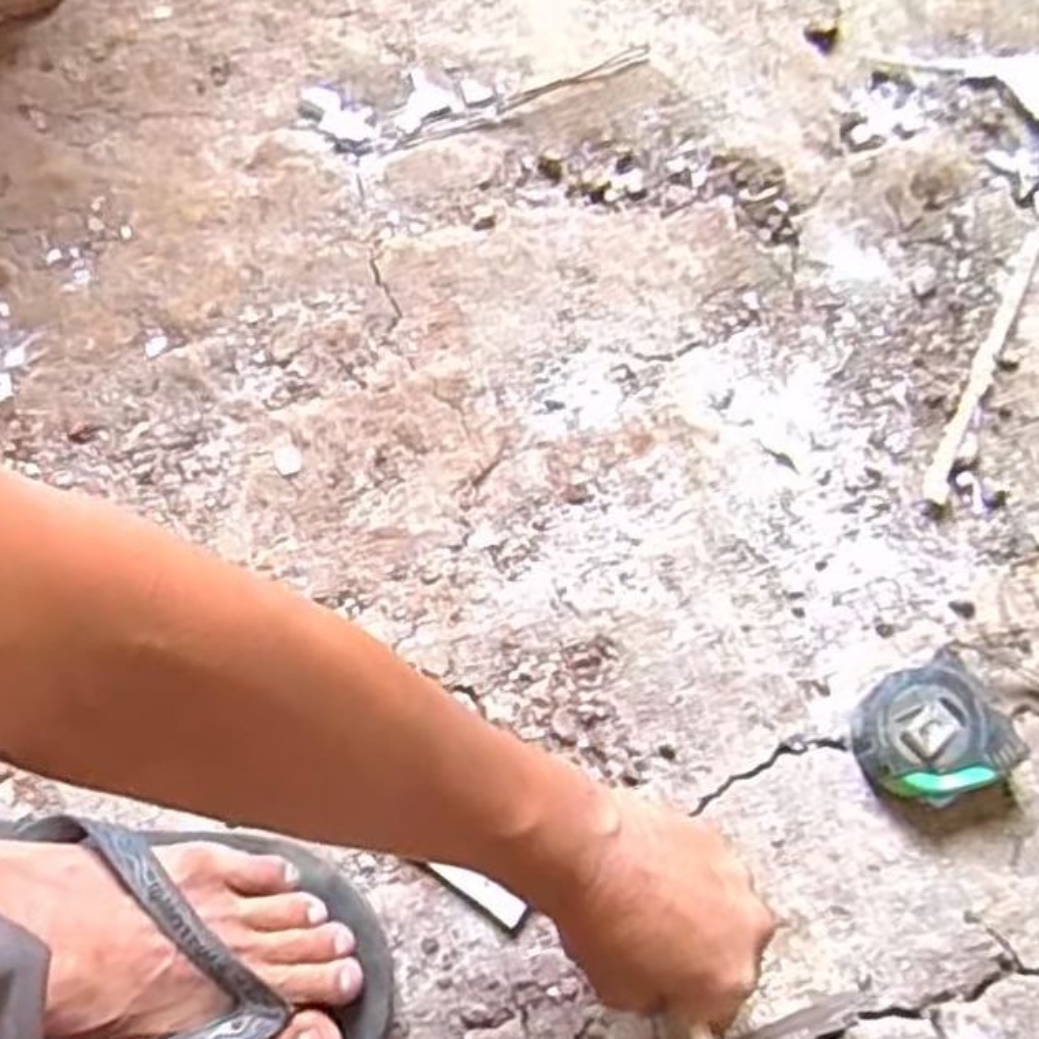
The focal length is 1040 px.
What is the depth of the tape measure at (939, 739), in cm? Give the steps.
Opposite edges: (863, 775), (995, 700)
True size ≈ 7.9 cm
Size in pixels = √((995 - 863)² + (775 - 700)²) = 152 px
Depth = focal length · true size / size in pixels = 1040 · 7.9 / 152 = 54.1 cm
